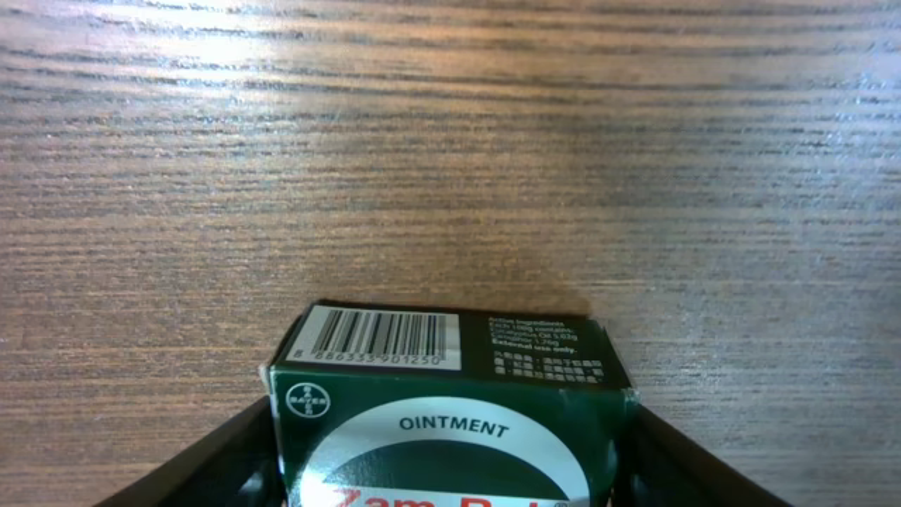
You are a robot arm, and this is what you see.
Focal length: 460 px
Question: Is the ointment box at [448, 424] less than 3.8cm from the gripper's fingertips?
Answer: Yes

